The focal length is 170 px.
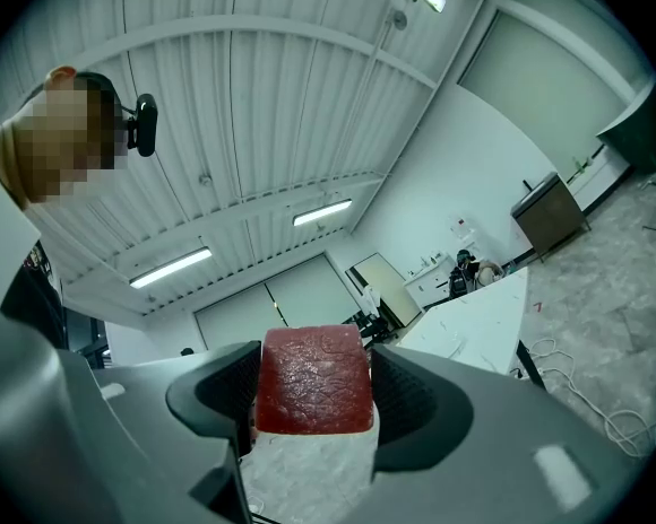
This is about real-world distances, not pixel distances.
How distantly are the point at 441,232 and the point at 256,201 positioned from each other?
3306mm

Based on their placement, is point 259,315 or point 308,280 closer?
point 259,315

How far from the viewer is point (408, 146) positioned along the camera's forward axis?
270.4 centimetres

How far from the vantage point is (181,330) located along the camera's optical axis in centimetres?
283.7

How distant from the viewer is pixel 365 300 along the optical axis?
362.2 cm

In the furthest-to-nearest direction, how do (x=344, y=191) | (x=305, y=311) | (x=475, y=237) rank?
(x=305, y=311) > (x=344, y=191) > (x=475, y=237)

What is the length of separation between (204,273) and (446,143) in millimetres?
4996

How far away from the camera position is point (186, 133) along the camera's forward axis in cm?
101.1

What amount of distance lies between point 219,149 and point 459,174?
3.389 metres

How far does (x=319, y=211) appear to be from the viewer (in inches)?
109.54

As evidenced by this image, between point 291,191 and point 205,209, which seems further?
point 291,191

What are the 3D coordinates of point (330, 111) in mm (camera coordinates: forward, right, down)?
(1662, 58, -1820)

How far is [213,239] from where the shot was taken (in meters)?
2.359

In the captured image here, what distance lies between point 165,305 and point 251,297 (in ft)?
6.807

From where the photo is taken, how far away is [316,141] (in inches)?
77.44

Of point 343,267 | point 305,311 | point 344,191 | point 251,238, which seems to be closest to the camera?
point 251,238

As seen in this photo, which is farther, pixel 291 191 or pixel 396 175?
pixel 396 175

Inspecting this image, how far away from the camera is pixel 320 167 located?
2.448 meters

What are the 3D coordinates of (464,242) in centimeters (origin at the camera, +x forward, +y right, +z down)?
(242.6, 226.3, -32.7)

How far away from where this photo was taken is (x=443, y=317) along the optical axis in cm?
86.9

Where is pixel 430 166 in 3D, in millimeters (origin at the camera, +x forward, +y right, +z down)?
(2585, 1843, -1697)

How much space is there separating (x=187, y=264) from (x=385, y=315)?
3.842m

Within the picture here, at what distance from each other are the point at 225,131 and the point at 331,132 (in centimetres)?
134.9
